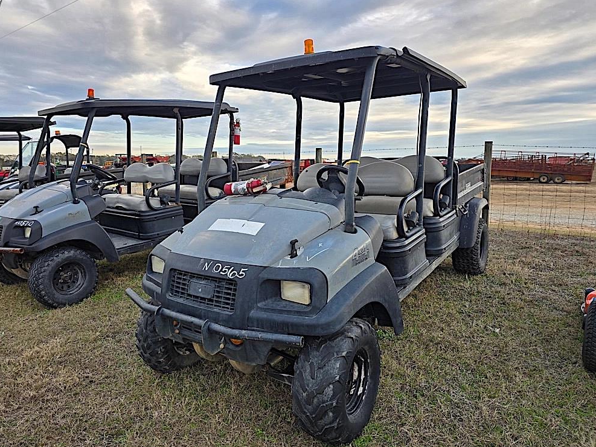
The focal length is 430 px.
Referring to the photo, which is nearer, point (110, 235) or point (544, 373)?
point (544, 373)

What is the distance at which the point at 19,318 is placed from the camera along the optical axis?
4.08 metres

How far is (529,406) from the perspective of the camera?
8.50ft

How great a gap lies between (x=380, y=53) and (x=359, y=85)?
162cm

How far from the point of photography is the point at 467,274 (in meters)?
5.04

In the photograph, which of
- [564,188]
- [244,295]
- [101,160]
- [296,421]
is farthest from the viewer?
[101,160]

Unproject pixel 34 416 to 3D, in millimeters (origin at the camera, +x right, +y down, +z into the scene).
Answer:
(-1568, 1146, 2554)

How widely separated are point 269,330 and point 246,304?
0.55 feet

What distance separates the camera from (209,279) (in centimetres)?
220

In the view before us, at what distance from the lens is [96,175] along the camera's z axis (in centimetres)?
577

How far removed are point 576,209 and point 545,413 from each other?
31.9 ft

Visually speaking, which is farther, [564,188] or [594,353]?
[564,188]

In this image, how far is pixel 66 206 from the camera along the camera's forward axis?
447 centimetres

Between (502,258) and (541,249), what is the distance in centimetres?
84

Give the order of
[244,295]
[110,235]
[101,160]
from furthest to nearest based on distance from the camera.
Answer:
[101,160] > [110,235] > [244,295]

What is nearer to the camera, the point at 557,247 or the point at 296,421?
the point at 296,421

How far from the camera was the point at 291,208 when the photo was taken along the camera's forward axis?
2591 mm

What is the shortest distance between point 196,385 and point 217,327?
3.25 feet

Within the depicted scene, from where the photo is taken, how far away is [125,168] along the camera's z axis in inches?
246

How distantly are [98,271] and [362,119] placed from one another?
4347mm

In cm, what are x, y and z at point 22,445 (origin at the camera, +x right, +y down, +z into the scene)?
(-149, 120, 233)

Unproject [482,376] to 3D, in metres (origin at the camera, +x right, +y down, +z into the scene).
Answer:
(1.26, 1.04, 2.93)

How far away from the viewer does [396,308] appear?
2.61 m
